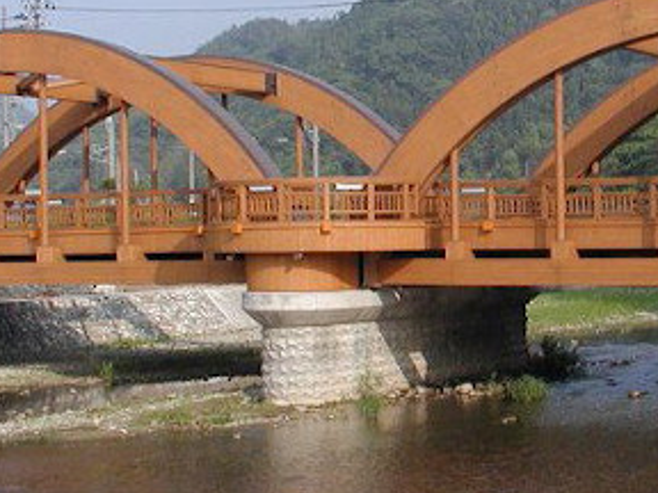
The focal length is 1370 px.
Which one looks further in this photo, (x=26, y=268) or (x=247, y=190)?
(x=26, y=268)

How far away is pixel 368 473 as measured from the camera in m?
18.4

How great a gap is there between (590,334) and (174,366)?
11.6m

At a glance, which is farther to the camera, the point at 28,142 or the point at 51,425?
the point at 28,142

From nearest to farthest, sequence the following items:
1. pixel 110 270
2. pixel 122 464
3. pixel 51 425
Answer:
pixel 122 464 < pixel 51 425 < pixel 110 270

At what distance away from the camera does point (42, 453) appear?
21307mm

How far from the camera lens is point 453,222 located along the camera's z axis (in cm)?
2395

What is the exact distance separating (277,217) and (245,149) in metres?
2.18

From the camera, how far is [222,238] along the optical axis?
24.6 metres

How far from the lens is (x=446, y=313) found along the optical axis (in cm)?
2728

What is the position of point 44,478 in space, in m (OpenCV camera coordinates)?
(-3.82, 3.14, 19.42)

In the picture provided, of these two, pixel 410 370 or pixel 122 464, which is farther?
pixel 410 370

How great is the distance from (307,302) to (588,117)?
24.0ft

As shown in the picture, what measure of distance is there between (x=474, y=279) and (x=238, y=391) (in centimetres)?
509

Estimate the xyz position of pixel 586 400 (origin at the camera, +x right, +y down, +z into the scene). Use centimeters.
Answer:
(461, 278, 2441)

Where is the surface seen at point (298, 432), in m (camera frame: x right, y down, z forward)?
(-0.46, 2.93, 21.99)

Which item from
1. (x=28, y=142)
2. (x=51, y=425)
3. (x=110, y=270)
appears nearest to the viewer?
(x=51, y=425)

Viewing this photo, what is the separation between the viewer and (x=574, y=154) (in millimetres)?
27958

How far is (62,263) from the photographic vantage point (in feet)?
94.8

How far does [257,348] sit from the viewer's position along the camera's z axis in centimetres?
3547

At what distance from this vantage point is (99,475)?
63.5ft

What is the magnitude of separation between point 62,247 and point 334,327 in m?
7.01

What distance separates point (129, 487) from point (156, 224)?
9917mm
